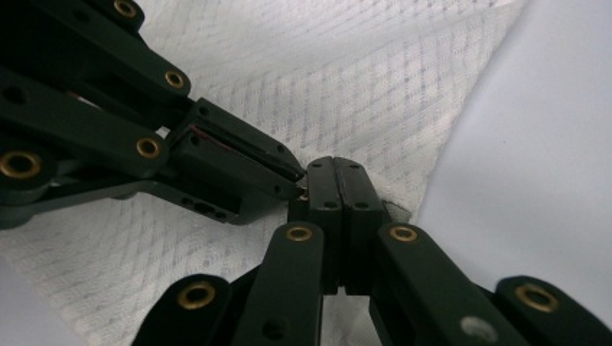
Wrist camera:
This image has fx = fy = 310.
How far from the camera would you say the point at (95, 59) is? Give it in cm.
The point at (95, 59) lies at roughly 7.0 cm from the camera.
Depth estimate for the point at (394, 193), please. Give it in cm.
The point at (394, 193) appears at a camera distance of 10.3 cm.
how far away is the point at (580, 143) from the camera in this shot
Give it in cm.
Seen from the camera, the point at (580, 143) lies at a depth of 11.1 cm.
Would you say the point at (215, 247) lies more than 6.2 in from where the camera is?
No.
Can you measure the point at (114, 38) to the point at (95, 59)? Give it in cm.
The distance from the point at (114, 38) to the point at (95, 59) is 0.7 cm.
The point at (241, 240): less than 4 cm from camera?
No.
